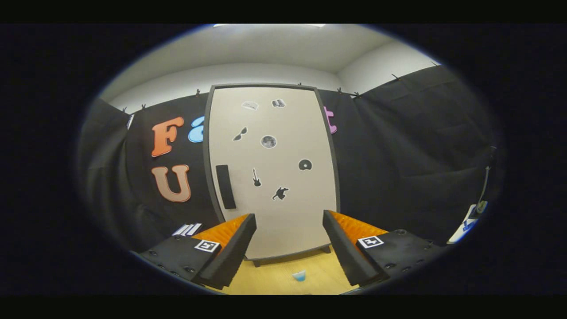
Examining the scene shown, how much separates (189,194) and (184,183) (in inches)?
4.02

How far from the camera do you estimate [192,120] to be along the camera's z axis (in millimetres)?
940

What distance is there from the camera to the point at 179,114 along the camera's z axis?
0.909 metres

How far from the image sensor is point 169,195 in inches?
32.29

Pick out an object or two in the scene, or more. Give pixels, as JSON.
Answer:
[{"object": "small blue cup", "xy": [299, 276]}, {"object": "dark vertical handle", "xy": [225, 186]}, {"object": "cabinet", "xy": [271, 169]}, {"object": "wooden desk", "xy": [274, 277]}]

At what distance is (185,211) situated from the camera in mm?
839

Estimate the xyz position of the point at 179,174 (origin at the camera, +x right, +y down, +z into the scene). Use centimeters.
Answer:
(-80.0, 7.7, 86.2)

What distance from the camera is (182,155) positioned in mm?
893

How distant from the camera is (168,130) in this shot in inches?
34.05

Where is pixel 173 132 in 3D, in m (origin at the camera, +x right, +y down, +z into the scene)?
(-0.918, -0.308, 0.886)

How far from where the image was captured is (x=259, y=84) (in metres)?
0.518

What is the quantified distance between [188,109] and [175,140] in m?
0.326

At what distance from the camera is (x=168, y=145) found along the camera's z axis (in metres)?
0.863
